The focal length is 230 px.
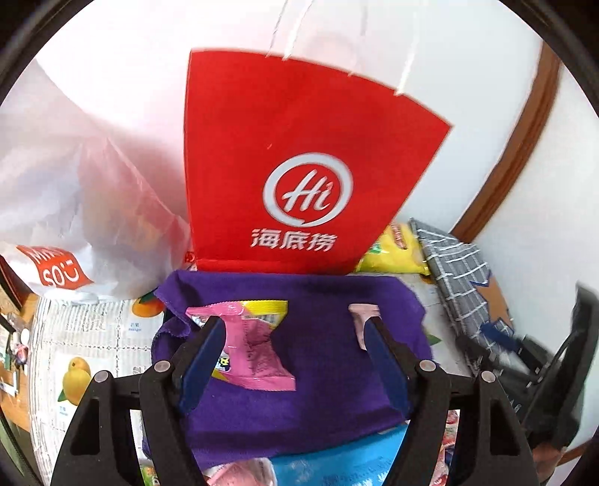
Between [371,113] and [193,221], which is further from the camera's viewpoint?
[193,221]

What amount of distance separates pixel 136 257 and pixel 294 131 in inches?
7.60

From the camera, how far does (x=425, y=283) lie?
1.302 ft

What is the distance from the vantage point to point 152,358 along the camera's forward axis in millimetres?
176

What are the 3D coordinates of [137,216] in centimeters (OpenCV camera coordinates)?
(-15.9, -4.4, 19.0)

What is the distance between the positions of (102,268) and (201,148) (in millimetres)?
147

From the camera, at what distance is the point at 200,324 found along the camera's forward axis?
0.20 meters

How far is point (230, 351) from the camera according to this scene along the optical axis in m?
0.19

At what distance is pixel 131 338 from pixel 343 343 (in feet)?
0.88

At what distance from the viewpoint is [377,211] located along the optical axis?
0.24 metres

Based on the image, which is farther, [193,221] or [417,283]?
[417,283]

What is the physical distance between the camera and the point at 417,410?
5.3 cm

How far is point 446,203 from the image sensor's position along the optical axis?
476 millimetres

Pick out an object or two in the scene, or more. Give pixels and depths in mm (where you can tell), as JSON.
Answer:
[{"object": "fruit-print sheet", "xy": [86, 337]}, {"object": "purple towel", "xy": [322, 329], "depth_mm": 286}, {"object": "white plastic bag", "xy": [75, 209]}, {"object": "red paper bag", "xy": [296, 157], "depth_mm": 175}]

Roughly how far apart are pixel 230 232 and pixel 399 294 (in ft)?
0.84

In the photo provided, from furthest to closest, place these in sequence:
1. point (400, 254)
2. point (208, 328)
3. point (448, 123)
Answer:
point (400, 254) → point (448, 123) → point (208, 328)

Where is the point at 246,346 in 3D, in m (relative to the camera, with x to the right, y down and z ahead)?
(-0.043, 0.077, 0.190)

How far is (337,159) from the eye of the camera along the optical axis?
0.18 m
